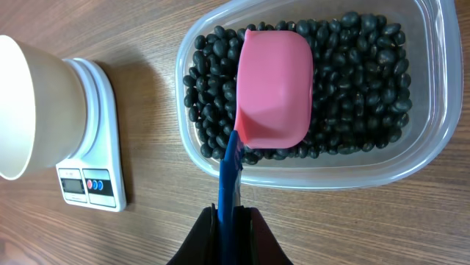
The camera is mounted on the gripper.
Say the depth of the white scale at (89, 171).

0.339 m

Planning a pinch grasp: is the pink scoop at (275, 76) narrower than the 0.072 m finger gap? Reply YES or NO.

YES

The pink scoop at (275, 76) length?

0.066 m

dist the pink scoop at (275, 76) to the white scale at (89, 171)?

0.323 m

